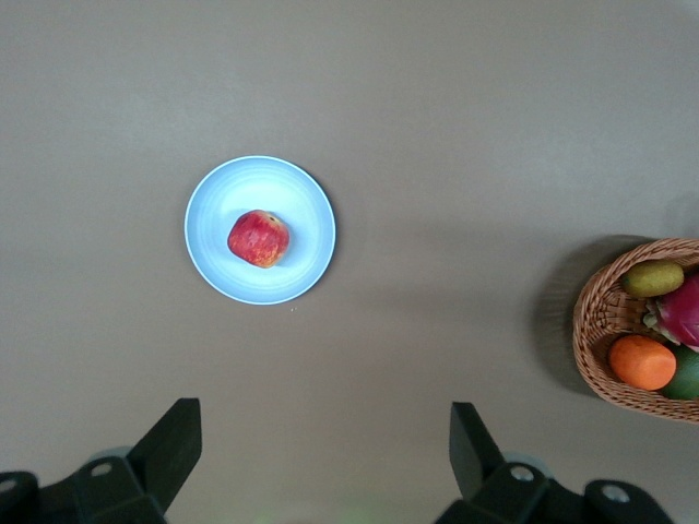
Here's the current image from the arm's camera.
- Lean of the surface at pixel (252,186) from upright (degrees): 83
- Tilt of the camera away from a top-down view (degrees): 11
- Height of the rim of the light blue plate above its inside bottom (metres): 0.017
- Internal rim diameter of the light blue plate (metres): 0.189
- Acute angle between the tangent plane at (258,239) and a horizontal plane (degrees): 16
